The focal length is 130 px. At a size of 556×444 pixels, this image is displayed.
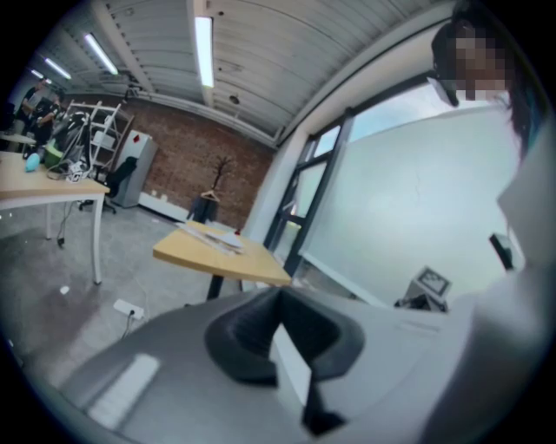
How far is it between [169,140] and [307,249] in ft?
12.050

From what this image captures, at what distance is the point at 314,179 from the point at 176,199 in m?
2.927

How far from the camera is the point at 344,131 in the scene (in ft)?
3.920

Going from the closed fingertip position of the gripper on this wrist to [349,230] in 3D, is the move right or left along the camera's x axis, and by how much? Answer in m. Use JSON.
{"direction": "right", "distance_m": 0.528}

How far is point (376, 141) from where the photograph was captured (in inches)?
33.81

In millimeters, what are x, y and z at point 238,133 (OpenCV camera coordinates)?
(-971, -2165, 2703)

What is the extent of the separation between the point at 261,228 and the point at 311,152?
1587mm

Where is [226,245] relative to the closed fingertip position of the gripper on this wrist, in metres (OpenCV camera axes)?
(-0.298, 0.074, 0.577)

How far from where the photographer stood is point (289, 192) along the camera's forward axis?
207.5 centimetres

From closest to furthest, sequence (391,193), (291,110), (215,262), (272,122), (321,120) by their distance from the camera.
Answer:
(215,262), (391,193), (321,120), (291,110), (272,122)

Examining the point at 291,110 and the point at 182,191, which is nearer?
the point at 291,110

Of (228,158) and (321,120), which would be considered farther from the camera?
(228,158)

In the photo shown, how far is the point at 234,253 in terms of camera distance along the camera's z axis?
26.29 inches

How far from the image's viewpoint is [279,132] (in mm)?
2555

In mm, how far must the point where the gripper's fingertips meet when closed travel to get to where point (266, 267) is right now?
588

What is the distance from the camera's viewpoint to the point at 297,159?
210.2cm

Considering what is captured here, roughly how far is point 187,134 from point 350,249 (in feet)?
12.323

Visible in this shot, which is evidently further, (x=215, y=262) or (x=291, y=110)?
(x=291, y=110)

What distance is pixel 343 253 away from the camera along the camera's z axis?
89.8cm

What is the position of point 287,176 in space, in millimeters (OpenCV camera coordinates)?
(136, -771, 2089)

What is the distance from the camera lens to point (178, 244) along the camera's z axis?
47.8 centimetres

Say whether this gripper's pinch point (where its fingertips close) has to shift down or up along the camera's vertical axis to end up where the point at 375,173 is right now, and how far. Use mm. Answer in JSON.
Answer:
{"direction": "up", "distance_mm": 426}

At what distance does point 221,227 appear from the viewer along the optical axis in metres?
2.947

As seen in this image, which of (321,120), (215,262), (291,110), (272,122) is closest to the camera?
(215,262)

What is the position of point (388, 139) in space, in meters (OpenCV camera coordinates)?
(0.872, -0.667, 0.746)

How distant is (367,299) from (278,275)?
0.555m

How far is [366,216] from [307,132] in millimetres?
2021
